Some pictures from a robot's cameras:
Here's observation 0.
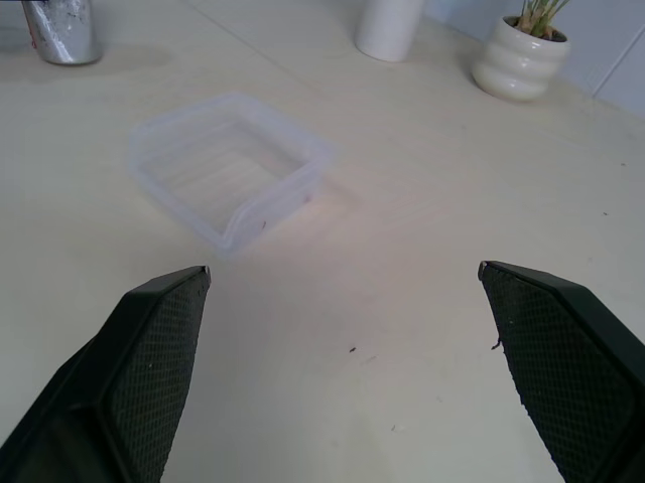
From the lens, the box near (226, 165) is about 31.2 centimeters away.
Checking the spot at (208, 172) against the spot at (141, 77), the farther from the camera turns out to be the spot at (141, 77).
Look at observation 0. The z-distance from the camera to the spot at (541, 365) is 7.7 centimeters.
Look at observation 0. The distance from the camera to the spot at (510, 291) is 9.0 centimeters.
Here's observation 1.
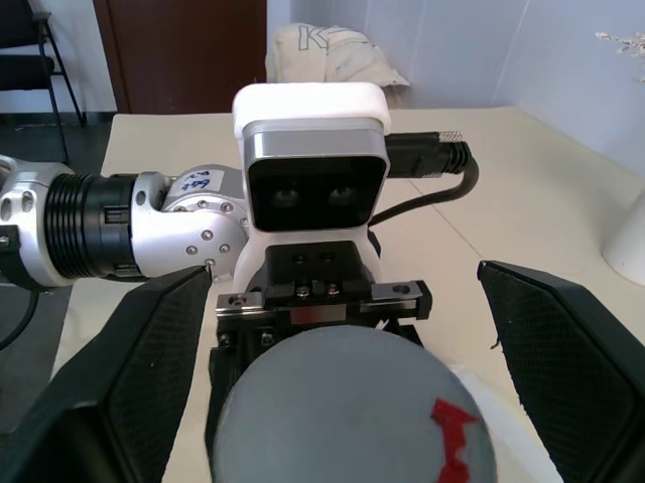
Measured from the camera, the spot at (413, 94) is 114.0 centimeters away.
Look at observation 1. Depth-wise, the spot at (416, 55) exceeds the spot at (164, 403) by 102.9 centimeters.
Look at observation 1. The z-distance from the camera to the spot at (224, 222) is 20.1 centimeters.
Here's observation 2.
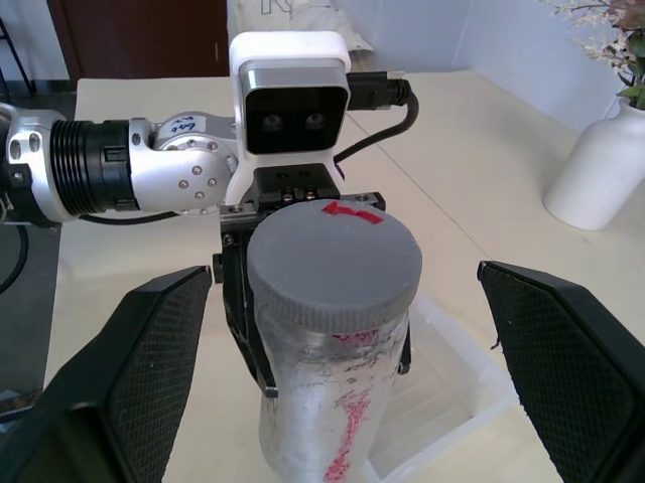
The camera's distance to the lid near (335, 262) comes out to 9.8 centimeters.
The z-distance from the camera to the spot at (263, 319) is 10.1 centimeters.
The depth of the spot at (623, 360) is 6.0 centimeters.
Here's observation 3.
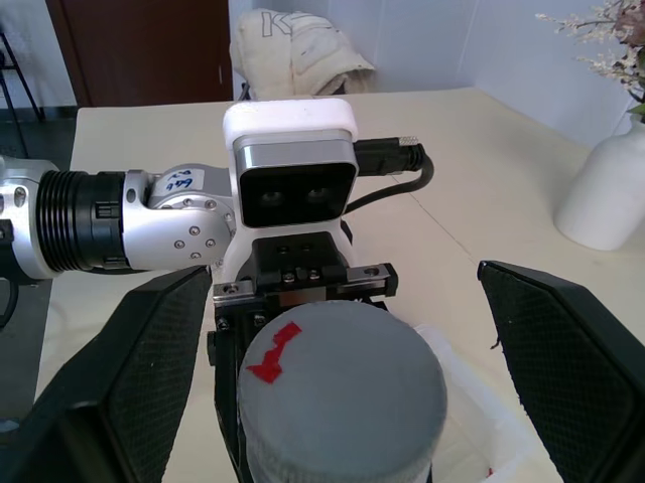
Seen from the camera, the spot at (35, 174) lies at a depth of 19.6 centimeters.
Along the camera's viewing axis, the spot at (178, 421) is 8.0 centimeters out.
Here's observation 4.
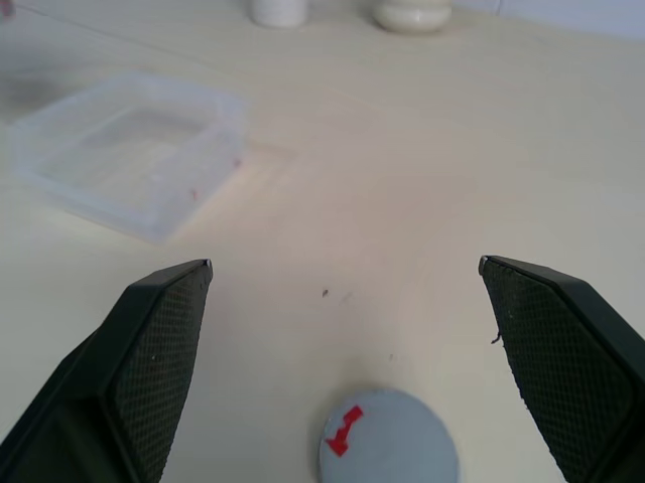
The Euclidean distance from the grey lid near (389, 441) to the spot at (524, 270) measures 8.4 centimeters.
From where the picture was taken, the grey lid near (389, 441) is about 13.6 centimeters away.
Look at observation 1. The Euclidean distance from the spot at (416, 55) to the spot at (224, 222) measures 107.7 centimeters.
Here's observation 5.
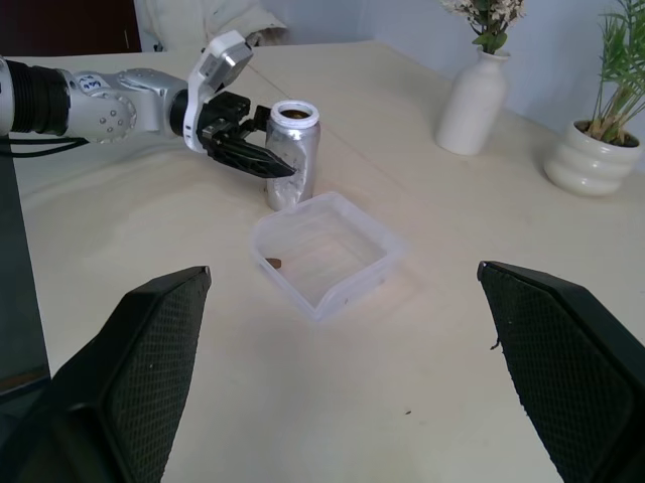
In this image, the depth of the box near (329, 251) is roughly 39.0 centimeters.
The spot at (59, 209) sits 38.3 centimeters from the camera.
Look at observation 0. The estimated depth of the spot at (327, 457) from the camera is 17.5 centimeters.
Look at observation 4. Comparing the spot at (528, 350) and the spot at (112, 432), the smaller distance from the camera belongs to the spot at (112, 432).
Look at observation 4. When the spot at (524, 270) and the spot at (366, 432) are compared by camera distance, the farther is the spot at (366, 432).
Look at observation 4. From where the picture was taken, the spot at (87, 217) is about 22.6 centimeters away.
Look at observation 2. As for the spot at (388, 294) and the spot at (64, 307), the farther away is the spot at (64, 307).
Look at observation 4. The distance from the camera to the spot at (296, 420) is 14.4 centimeters.
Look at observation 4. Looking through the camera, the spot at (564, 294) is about 7.2 centimeters away.
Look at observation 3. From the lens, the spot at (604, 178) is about 42.2 centimeters away.
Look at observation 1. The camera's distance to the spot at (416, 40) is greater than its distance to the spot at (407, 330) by 94.2 centimeters.
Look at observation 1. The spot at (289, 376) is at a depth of 7.4 centimeters.
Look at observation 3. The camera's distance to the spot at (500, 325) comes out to 9.4 centimeters.
